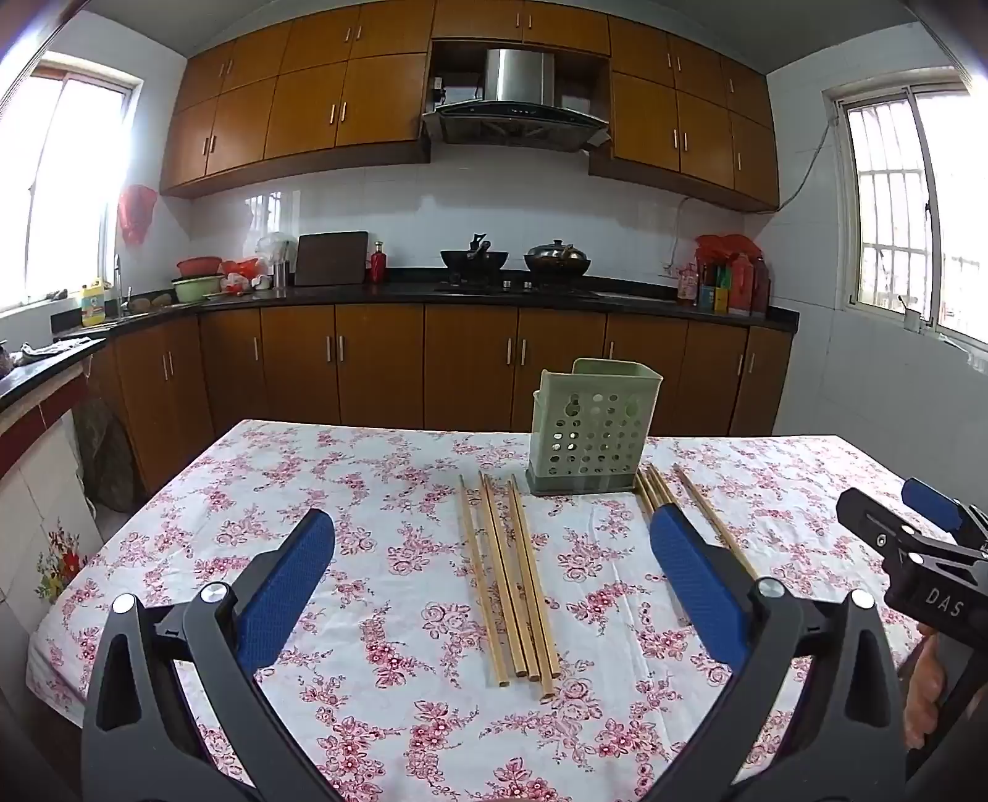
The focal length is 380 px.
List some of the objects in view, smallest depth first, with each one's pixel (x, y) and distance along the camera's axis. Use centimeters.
wooden chopstick: [543, 672]; 19.4 cm
wooden chopstick: [507, 596]; 26.1 cm
green plastic utensil holder: [591, 423]; 38.2 cm
silver range hood: [518, 108]; 127.6 cm
red plastic bowl: [196, 267]; 149.4 cm
black wok: [467, 264]; 155.9 cm
black pan with lid: [554, 262]; 158.8 cm
red plastic bag: [713, 248]; 177.8 cm
dark cutting board: [330, 258]; 178.7 cm
red bottle: [378, 260]; 180.2 cm

